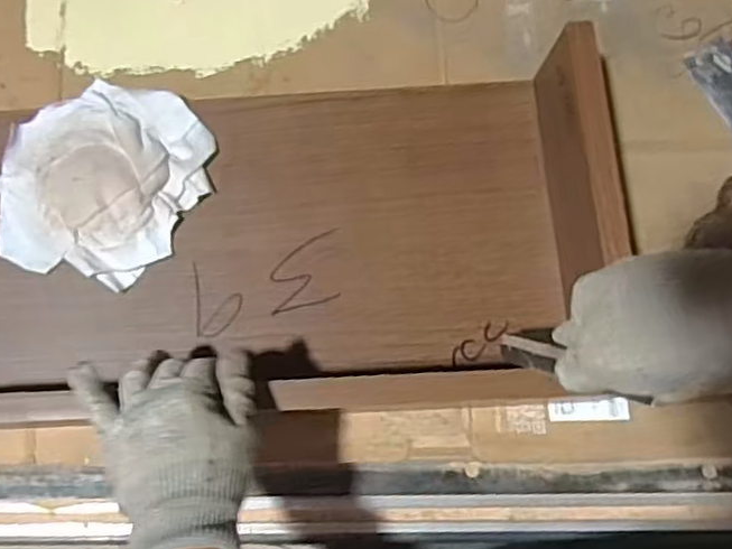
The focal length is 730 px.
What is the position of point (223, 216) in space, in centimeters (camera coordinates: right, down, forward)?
(-12.5, -5.0, 62.9)

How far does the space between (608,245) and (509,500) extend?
236 mm

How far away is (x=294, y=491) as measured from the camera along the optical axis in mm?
624

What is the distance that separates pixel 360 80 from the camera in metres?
0.68

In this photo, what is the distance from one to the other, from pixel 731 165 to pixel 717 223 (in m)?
0.06

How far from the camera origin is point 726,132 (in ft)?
2.30

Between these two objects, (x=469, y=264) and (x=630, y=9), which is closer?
(x=469, y=264)

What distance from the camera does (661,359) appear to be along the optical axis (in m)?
0.37

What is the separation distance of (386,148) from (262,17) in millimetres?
190

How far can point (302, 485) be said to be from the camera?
624 mm

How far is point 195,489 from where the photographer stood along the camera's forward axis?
1.385ft

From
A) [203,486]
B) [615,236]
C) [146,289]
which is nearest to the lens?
[203,486]

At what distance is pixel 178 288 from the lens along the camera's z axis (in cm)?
61.4

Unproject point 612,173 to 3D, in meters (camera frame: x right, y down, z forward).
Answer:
(0.178, -0.075, 0.560)

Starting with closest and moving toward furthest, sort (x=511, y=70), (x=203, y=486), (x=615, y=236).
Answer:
(x=203, y=486) → (x=615, y=236) → (x=511, y=70)

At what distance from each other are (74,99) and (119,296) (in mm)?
194

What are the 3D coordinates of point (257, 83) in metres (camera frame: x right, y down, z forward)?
(-0.102, -0.178, 0.672)

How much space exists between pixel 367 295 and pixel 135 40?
33.5 centimetres

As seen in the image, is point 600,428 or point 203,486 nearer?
point 203,486

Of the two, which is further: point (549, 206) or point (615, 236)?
point (549, 206)

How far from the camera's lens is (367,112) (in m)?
0.66

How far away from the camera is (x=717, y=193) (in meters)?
0.68

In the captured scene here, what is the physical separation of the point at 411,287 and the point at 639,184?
0.769ft
